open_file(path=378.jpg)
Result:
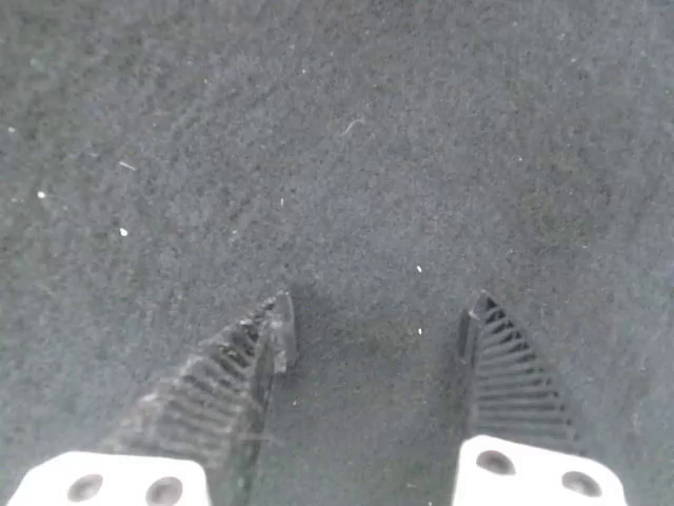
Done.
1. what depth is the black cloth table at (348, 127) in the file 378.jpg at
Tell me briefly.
Around 4.9 inches.
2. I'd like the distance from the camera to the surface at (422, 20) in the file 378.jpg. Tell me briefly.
4.9 inches from the camera.
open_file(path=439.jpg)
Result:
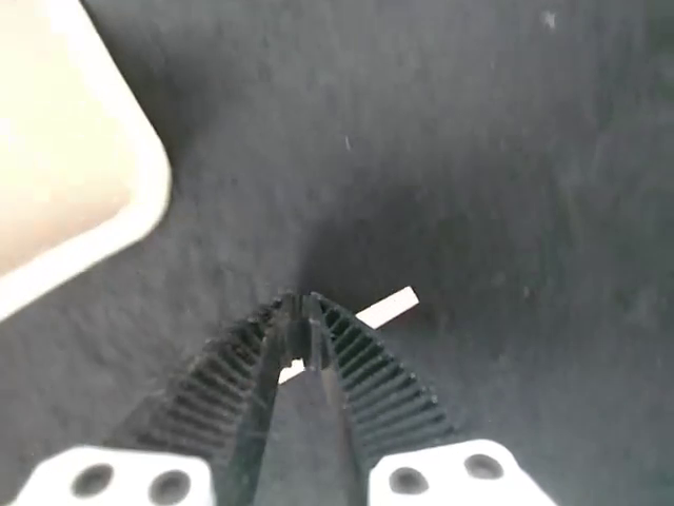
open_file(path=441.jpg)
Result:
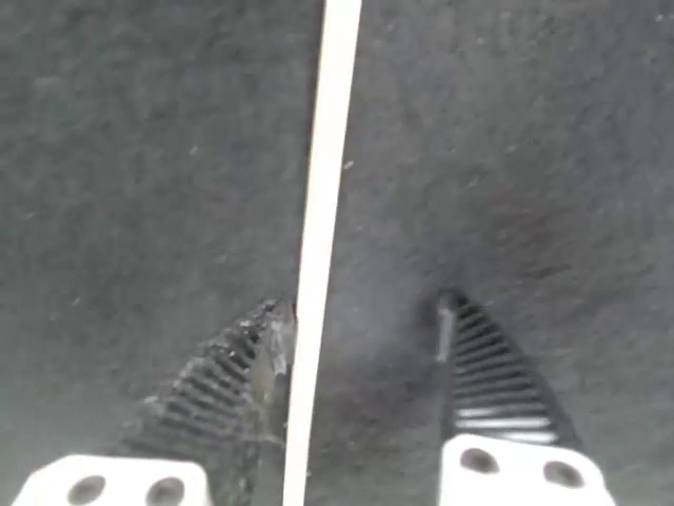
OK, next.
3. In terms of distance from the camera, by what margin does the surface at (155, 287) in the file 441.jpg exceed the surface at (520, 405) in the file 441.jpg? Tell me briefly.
Roughly 1.0 inches farther from the camera.
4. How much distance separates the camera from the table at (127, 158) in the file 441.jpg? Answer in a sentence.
The camera is 3.9 inches from the table at (127, 158) in the file 441.jpg.
